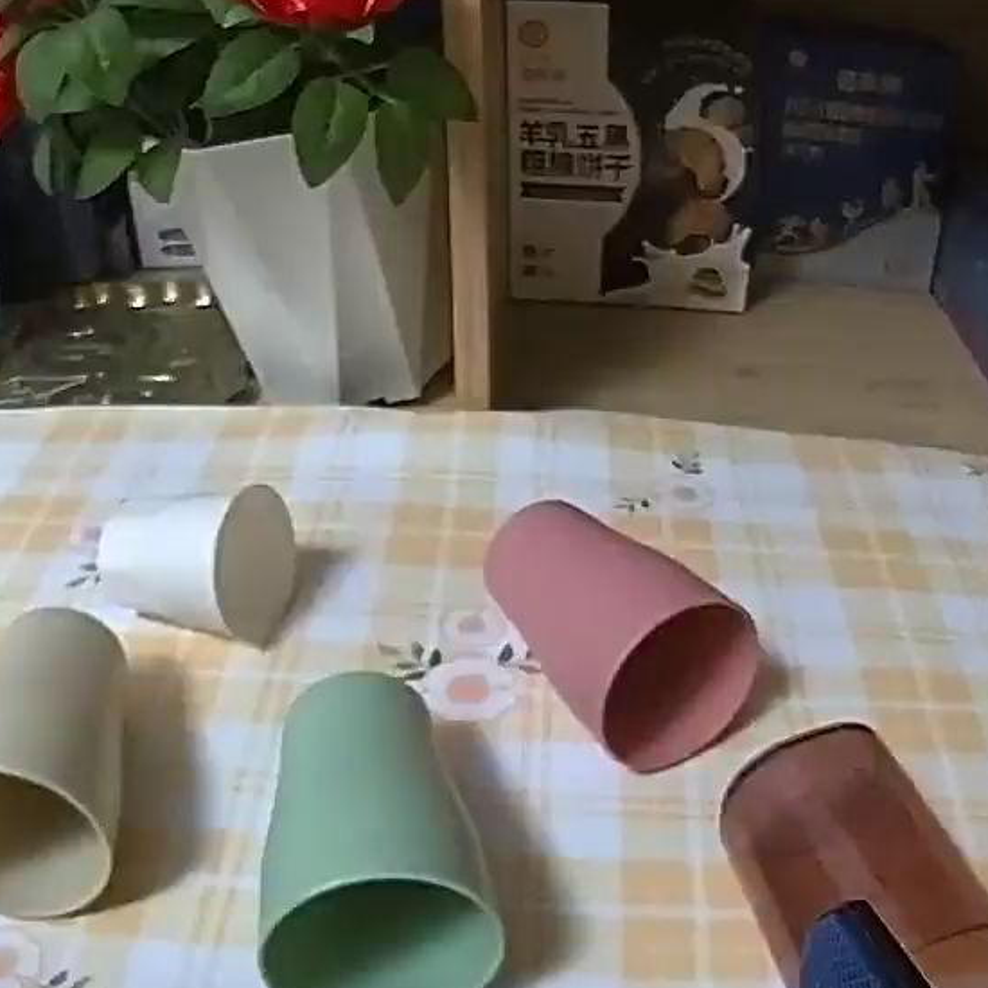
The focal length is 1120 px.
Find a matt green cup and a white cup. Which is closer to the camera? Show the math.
Matt green cup: at (381, 927), depth ~ 35.5 cm
White cup: at (212, 563), depth ~ 42.8 cm
Depths: 35.5 < 42.8
Closer to the camera: matt green cup
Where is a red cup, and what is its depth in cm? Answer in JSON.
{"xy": [591, 604], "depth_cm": 38.7}
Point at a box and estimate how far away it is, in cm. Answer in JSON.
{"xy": [631, 92], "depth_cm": 64.7}
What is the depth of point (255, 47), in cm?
44.5
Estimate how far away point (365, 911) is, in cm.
36.0
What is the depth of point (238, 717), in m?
0.439
